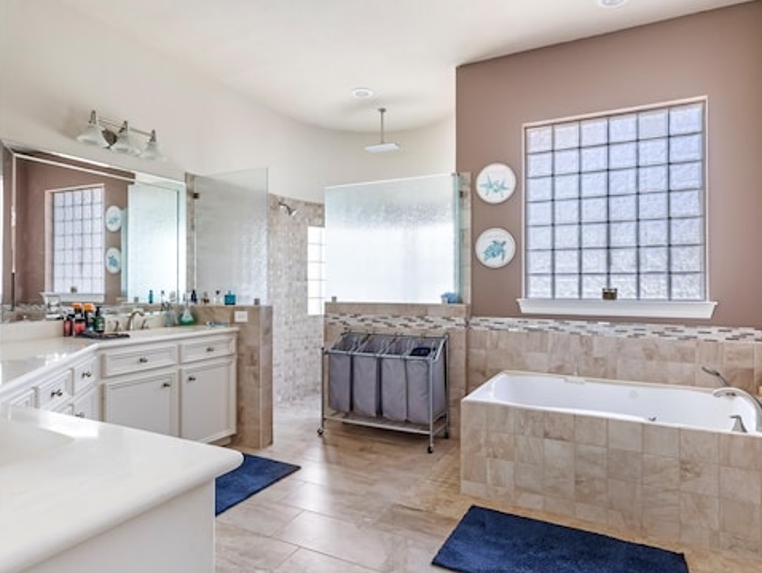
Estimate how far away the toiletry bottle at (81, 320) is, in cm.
313.2
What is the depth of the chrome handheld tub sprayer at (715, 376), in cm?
297.5
